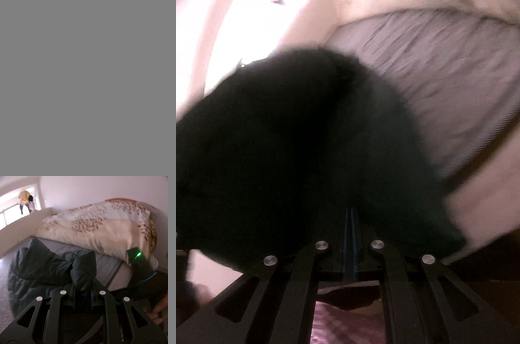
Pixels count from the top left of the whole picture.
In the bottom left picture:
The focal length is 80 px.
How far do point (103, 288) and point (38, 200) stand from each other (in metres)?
3.018

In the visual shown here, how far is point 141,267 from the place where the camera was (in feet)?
0.408

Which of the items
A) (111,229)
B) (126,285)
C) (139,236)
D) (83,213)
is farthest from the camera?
(83,213)

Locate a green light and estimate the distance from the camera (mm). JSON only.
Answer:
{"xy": [139, 254], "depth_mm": 141}

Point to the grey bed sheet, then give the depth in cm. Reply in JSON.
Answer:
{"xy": [109, 264], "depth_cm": 38.0}

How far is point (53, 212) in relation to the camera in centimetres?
175.9

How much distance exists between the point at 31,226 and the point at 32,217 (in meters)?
0.243

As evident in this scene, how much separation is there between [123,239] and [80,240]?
0.924 ft

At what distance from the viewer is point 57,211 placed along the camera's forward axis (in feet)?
5.285

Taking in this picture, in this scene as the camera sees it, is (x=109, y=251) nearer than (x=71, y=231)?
Yes

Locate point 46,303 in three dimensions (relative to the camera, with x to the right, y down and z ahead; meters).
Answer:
(-0.038, 0.045, 0.065)

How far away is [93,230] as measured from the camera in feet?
1.828

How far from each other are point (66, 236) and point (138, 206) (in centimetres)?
71.2

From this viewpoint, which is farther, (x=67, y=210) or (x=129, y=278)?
(x=67, y=210)

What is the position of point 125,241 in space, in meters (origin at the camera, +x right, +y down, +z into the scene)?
(0.217, -0.095, 0.363)

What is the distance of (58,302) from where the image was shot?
0.209 ft

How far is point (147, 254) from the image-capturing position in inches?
12.68

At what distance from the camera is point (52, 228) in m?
0.888

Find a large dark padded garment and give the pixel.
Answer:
(37, 264)

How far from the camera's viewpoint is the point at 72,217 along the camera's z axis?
0.818 m

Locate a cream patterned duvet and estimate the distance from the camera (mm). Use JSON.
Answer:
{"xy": [103, 230], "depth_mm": 514}
